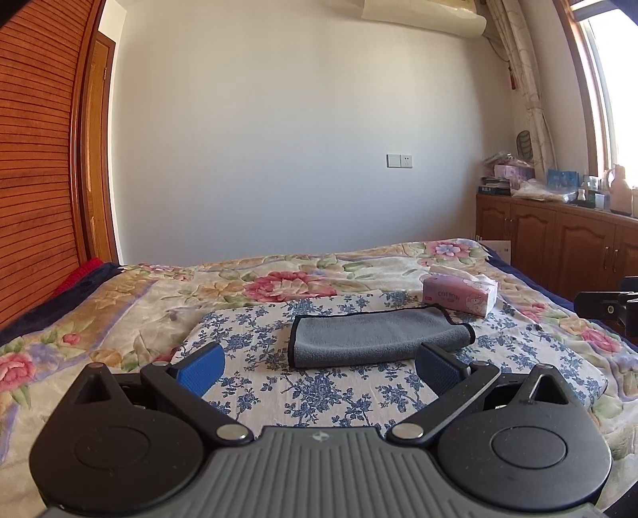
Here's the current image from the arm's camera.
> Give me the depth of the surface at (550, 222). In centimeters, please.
114.1 cm
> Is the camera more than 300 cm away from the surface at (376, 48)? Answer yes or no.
no
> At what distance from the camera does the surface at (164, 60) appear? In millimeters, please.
1363 mm
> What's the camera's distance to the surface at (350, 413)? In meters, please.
0.319 m
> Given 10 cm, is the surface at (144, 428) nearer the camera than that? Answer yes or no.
yes
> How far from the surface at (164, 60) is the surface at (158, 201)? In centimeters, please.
99.7 cm
